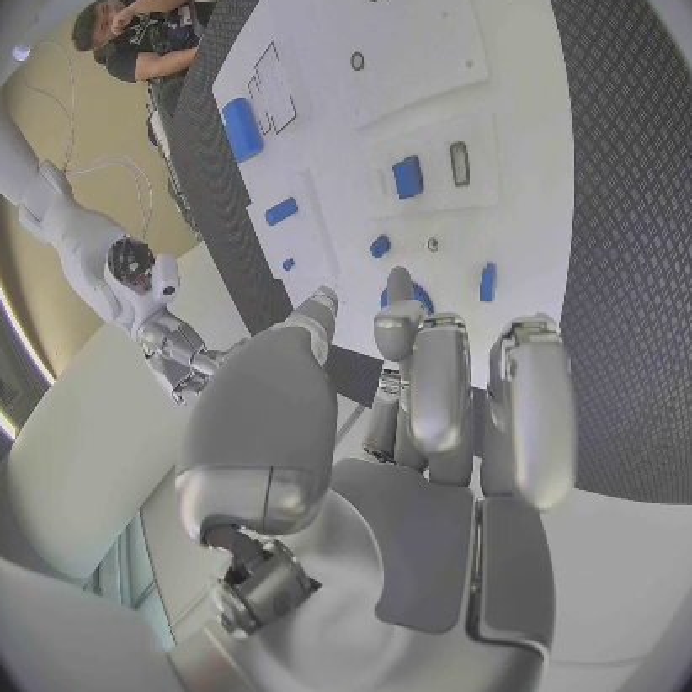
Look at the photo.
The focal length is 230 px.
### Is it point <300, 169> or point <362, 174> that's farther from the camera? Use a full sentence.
Between point <362, 174> and point <300, 169>, the one that lies farther from the camera is point <300, 169>.

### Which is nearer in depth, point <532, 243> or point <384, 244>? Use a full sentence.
Comparing point <532, 243> and point <384, 244>, the smaller distance from the camera belongs to point <532, 243>.

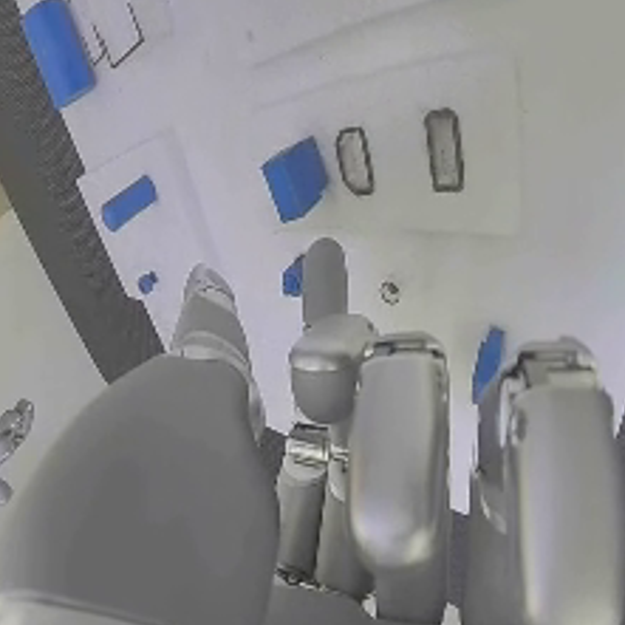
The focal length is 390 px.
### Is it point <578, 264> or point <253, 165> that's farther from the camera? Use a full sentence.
Between point <253, 165> and point <578, 264>, the one that lies farther from the camera is point <253, 165>.

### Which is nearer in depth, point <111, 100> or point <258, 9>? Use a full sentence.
Comparing point <111, 100> and point <258, 9>, the smaller distance from the camera belongs to point <258, 9>.

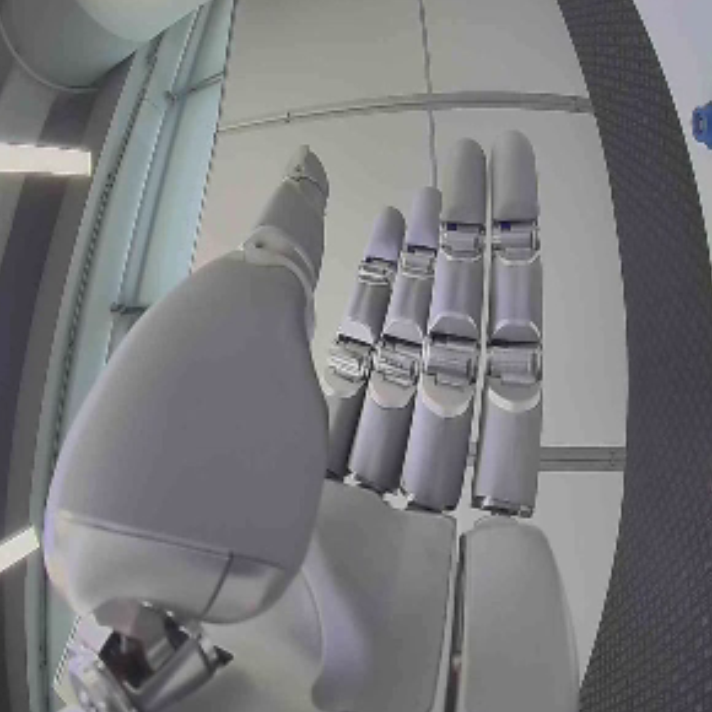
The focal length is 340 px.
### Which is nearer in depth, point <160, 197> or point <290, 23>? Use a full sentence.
Comparing point <160, 197> and point <290, 23>, the smaller distance from the camera belongs to point <290, 23>.

